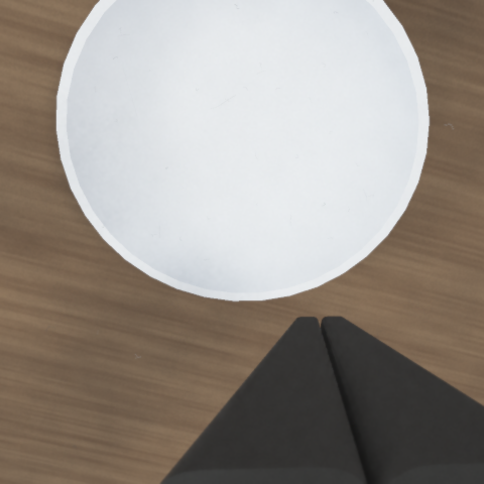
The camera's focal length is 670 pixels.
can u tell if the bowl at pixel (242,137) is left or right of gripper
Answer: left
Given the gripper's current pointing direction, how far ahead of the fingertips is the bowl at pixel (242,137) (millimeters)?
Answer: ~107 mm
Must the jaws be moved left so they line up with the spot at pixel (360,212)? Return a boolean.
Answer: false
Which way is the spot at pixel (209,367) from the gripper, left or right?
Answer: left
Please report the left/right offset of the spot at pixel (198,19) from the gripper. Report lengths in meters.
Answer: 0.027 m left
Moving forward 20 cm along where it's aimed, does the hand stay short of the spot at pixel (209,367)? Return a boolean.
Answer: false
